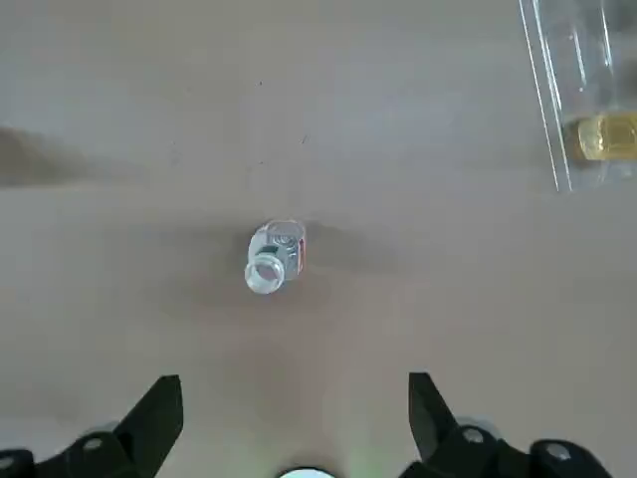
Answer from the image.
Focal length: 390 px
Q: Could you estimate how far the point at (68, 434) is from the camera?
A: Approx. 68.0 cm.
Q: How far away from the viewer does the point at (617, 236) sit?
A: Approx. 56.7 cm.
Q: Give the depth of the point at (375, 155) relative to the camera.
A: Approx. 56.1 cm.
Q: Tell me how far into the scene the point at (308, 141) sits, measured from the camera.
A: Approx. 56.2 cm.
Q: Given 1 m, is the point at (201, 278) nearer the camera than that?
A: Yes.
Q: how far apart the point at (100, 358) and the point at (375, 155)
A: Approx. 56.2 cm.
